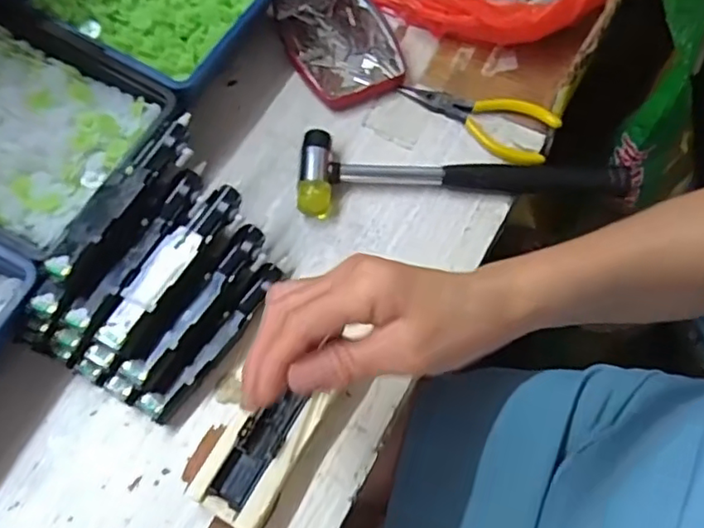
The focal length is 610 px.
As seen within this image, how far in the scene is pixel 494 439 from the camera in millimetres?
474

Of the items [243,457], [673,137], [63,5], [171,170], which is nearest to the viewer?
[243,457]

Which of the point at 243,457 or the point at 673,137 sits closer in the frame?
the point at 243,457

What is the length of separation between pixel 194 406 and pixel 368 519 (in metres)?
0.19

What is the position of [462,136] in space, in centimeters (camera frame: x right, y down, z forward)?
(8.4, -9.7, 46.4)

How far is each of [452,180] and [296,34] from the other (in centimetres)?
18.4

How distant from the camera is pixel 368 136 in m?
0.47

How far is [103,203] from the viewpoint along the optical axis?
1.171 ft

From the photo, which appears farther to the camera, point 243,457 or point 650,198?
point 650,198

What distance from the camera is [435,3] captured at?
0.47 metres

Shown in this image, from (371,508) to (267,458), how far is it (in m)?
0.18

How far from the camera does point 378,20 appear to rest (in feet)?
1.67

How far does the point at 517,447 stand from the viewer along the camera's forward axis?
0.47 metres

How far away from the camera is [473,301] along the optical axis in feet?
0.89

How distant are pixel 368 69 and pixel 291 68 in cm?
6.2

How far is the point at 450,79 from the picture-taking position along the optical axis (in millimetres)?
485

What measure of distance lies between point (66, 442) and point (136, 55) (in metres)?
0.27

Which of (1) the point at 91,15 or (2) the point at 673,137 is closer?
(1) the point at 91,15

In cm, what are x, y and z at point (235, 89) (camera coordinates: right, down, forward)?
(-9.3, -13.9, 48.7)

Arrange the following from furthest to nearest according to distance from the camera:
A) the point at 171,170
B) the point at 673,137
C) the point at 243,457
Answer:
the point at 673,137 → the point at 171,170 → the point at 243,457

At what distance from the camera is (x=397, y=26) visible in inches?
20.15

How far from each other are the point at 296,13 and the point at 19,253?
29.6cm

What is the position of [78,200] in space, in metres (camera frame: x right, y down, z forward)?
(-0.178, -0.041, 0.398)
